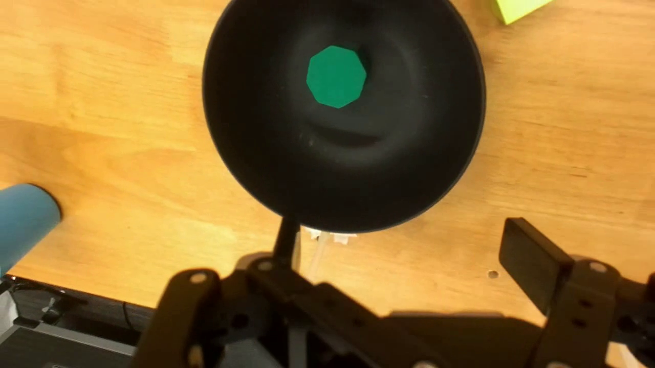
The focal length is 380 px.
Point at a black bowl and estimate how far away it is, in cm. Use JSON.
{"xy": [349, 167], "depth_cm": 30.8}
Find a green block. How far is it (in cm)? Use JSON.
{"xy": [335, 72], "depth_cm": 23.9}
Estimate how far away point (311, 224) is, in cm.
27.1
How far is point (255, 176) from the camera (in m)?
0.27
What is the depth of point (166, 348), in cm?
8.2
